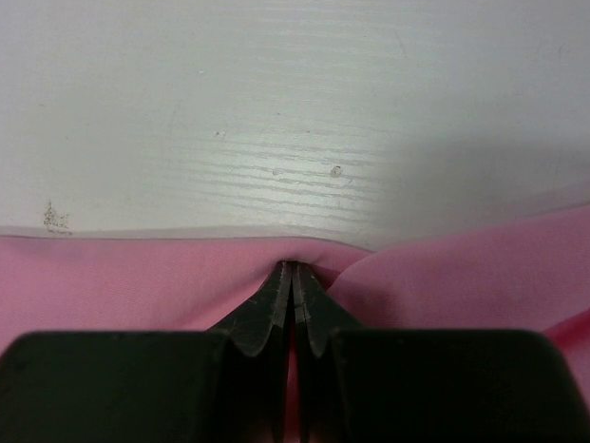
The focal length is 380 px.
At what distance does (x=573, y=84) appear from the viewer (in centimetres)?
12.2

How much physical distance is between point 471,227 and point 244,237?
0.086m

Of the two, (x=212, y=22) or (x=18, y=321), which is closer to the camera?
(x=212, y=22)

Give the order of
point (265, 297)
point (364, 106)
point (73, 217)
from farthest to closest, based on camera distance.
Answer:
1. point (73, 217)
2. point (364, 106)
3. point (265, 297)

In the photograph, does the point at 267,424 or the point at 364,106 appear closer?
the point at 267,424

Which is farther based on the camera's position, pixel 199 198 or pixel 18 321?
pixel 18 321

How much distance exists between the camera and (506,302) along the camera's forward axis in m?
0.129

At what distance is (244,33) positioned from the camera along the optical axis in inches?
5.86

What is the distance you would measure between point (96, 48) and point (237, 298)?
12.9cm

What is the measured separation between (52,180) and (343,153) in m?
0.140

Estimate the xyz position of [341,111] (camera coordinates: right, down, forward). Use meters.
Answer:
(0.018, -0.042, 0.142)

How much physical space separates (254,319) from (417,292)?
72mm

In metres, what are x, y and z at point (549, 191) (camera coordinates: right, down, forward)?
(0.086, -0.010, 0.126)

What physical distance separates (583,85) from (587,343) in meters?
0.085

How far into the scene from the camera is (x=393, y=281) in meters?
0.137

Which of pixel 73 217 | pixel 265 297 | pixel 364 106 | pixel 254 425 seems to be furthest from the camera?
pixel 73 217

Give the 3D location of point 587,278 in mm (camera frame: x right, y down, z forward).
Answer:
(95, 18, 121)

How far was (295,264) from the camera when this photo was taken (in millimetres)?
141

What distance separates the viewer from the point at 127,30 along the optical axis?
0.161 metres

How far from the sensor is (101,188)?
171mm

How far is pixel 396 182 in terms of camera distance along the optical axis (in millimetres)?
138

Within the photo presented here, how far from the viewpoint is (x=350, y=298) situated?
0.469 feet
